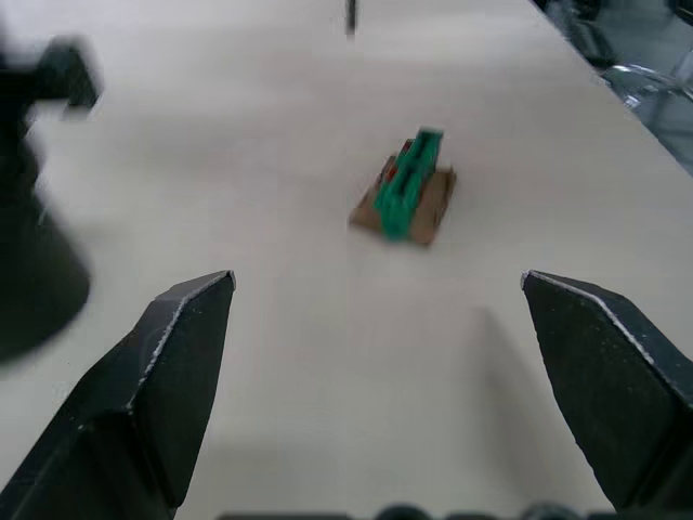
> If you measured straight from the point at [81, 304] to the point at [312, 411] with a ruler, what would you get?
a: 26.2 cm
b: 7.6 cm
c: 14.2 cm
b: 7.6 cm
> If you measured straight from the green block at [410, 198] to the point at [416, 172] with a ruler, what would you get?
1.1 cm.
> If you measured straight from the point at [81, 307] to the point at [474, 418] with a ruler, what would you get?
a: 11.2 cm
b: 16.3 cm
a: 11.2 cm
> If you measured straight from the point at [416, 250] to the point at [309, 475] with a ruler, what would you get?
a: 15.0 cm
b: 10.6 cm
c: 7.4 cm
c: 7.4 cm
> Depth comparison between the point at [312, 411] and the point at [416, 250]: which is farther?
a: the point at [416, 250]
b: the point at [312, 411]
a: the point at [416, 250]
